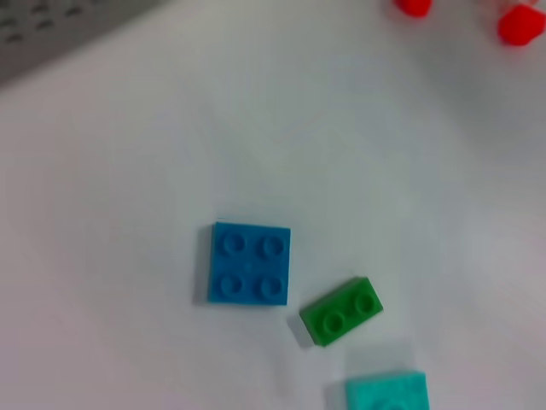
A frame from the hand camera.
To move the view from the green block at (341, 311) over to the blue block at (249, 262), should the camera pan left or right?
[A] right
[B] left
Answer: B
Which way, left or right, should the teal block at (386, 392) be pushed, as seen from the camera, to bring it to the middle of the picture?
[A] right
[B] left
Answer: B
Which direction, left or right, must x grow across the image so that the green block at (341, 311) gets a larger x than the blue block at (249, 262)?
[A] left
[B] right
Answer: B
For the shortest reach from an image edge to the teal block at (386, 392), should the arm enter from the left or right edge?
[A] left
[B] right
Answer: B
